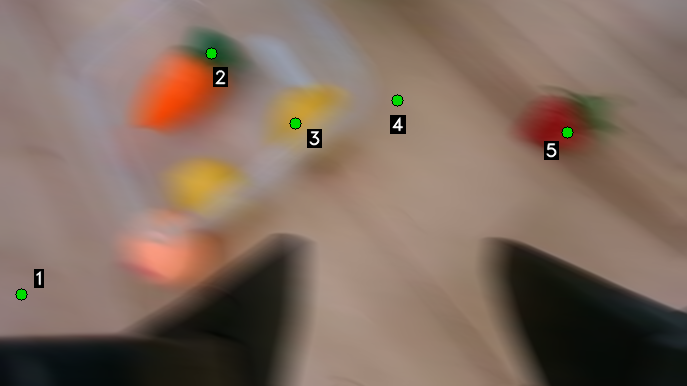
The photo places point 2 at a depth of 30.8 cm.
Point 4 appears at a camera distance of 30.0 cm.
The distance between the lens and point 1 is 34.2 cm.
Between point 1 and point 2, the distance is 25.2 cm.
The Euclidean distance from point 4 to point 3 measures 8.2 cm.
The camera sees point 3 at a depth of 26.6 cm.
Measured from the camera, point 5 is 24.3 cm away.
